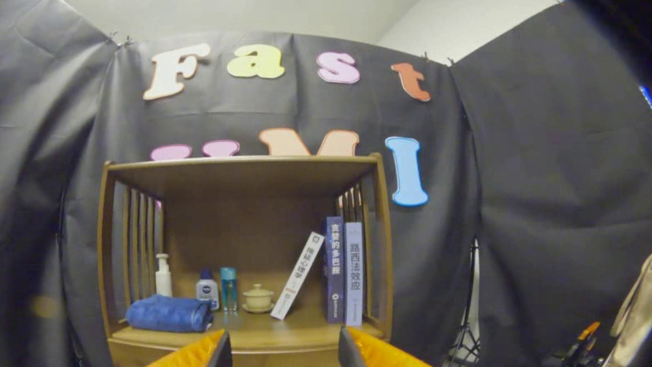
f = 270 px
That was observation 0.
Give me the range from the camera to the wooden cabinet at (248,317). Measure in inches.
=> 23 in from the camera.
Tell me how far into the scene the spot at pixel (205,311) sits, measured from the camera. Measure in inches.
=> The depth is 19 in.
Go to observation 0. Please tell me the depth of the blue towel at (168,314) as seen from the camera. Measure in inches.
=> I'd say 16 in.
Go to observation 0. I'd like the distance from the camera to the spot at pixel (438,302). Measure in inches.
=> The spot at pixel (438,302) sits about 38 in away.
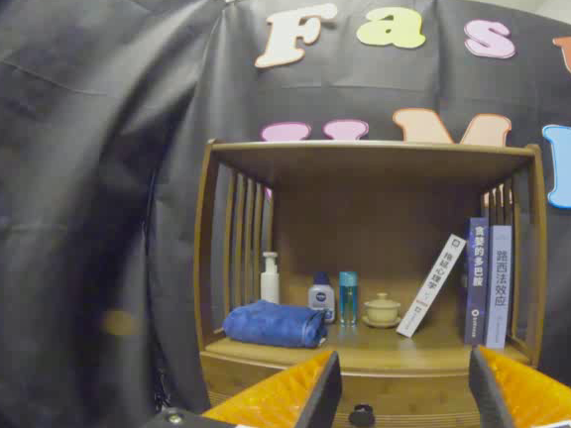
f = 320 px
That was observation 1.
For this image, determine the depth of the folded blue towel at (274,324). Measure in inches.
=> Maybe 22 in.
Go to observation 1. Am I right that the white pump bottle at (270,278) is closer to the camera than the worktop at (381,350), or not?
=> no
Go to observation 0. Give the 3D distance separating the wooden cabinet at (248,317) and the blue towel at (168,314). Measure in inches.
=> It comes to 9 in.
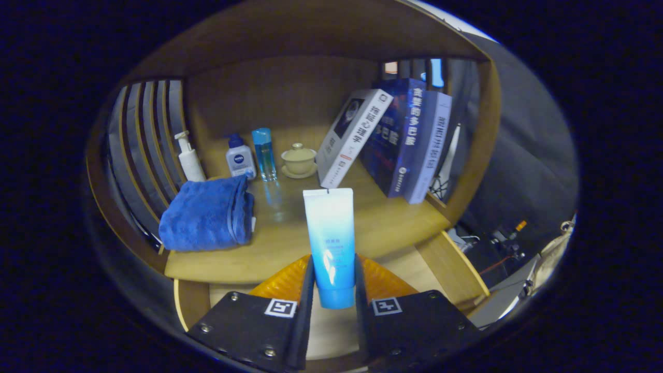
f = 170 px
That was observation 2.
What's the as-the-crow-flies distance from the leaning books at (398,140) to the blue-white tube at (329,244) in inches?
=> ~10 in
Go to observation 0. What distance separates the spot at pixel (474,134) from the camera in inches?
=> Roughly 49 in.
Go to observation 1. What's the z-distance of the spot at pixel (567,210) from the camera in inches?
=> 27 in, roughly.
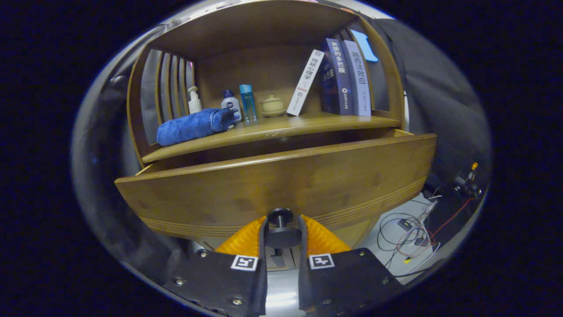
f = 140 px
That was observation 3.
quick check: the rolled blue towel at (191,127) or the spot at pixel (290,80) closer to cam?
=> The rolled blue towel at (191,127) is in front.
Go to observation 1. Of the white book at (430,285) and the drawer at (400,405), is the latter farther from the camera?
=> no
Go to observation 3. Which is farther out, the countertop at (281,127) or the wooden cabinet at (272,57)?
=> It would be the wooden cabinet.
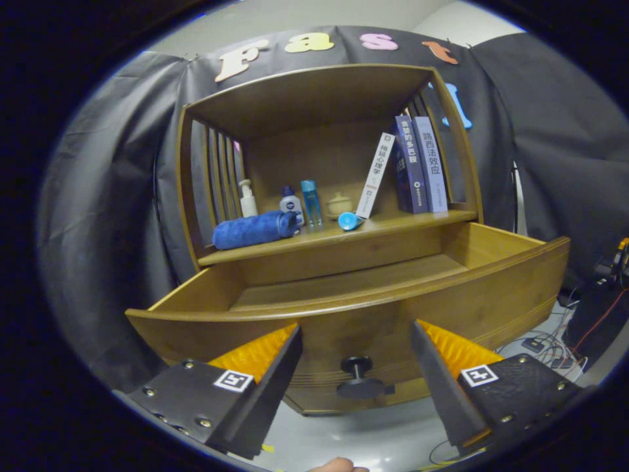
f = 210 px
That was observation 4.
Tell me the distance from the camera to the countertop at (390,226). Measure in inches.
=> Depth: 13 in.
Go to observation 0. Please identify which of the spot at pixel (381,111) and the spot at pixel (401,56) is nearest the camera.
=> The nearer one is the spot at pixel (381,111).
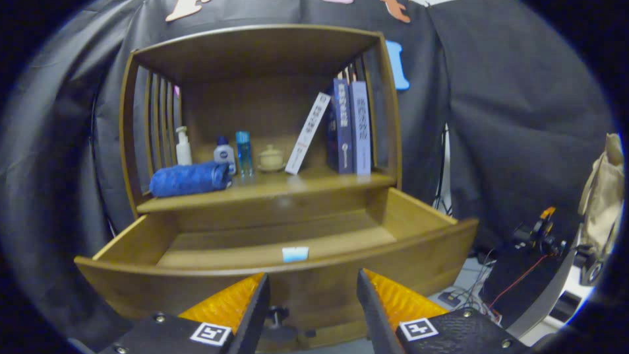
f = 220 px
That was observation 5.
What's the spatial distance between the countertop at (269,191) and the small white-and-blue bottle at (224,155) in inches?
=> 12 in
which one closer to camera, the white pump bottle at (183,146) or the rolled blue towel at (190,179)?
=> The rolled blue towel is nearer the lens.
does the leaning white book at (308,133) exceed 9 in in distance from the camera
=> yes
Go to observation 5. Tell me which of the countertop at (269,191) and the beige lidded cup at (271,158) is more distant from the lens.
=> The beige lidded cup.
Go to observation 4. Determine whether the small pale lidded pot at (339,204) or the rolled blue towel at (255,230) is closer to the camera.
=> I'd say the rolled blue towel.
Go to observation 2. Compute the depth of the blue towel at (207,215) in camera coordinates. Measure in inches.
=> Somewhere near 8 in.
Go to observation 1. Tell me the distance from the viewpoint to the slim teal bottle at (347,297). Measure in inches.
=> Estimated at 28 in.
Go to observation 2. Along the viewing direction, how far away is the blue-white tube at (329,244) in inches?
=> 5 in, roughly.
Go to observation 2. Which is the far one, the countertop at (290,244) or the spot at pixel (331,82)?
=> The spot at pixel (331,82) is the more distant one.
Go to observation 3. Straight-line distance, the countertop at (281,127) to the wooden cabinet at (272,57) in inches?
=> Best guess: 18 in.
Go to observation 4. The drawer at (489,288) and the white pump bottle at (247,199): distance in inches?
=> Looks like 24 in.
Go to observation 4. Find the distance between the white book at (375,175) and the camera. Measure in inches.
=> Somewhere near 19 in.
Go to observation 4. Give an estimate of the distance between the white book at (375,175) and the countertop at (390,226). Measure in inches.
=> approx 8 in
